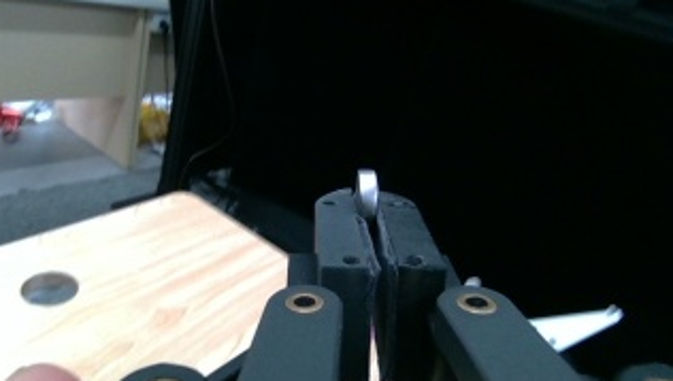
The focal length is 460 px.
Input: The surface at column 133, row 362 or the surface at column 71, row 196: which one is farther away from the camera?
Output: The surface at column 71, row 196
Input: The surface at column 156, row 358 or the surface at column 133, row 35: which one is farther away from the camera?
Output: The surface at column 133, row 35
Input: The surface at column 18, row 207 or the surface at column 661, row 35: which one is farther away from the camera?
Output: The surface at column 18, row 207
